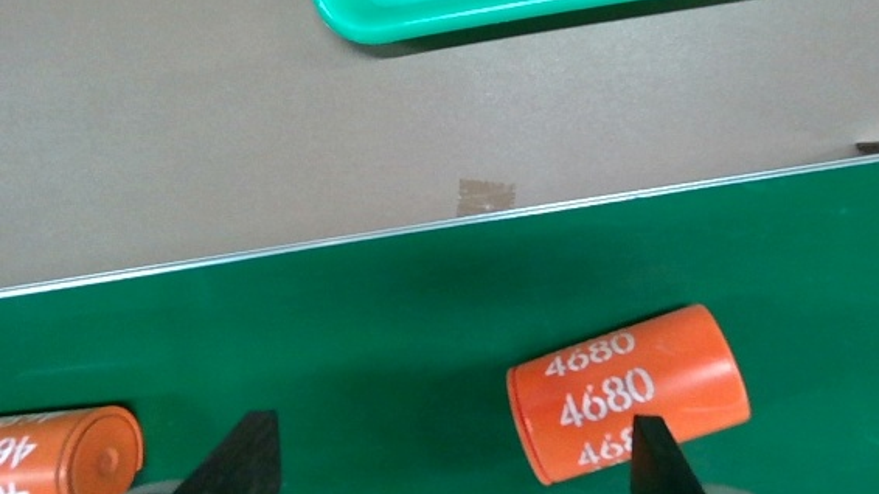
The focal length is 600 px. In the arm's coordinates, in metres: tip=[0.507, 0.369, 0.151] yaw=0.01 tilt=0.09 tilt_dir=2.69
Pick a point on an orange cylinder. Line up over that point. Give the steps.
Orange cylinder: pixel (629, 393)
Spot straight below the gripper: (489, 337)
Error right in the image ≈ 0.054 m
Error up in the image ≈ -0.014 m
Image right, in the arm's axes = (cos(yaw), sin(yaw)) = (cos(0.01), sin(0.01)) = (1.000, 0.010)
Image up, in the arm's axes = (-sin(yaw), cos(yaw)) = (-0.010, 1.000)
Move = error right × image right + error up × image up = 0.054 × (1.000, 0.010) + (-0.014) × (-0.010, 1.000) = (0.054, -0.013) m
New position = tip + move = (0.507, 0.369) + (0.054, -0.013) = (0.561, 0.356) m
Length of the move = √(0.054² + (-0.013)²) = 0.056 m
Lined up before the move (within 0.02 m)? 0.056 ≥ 0.02, so no
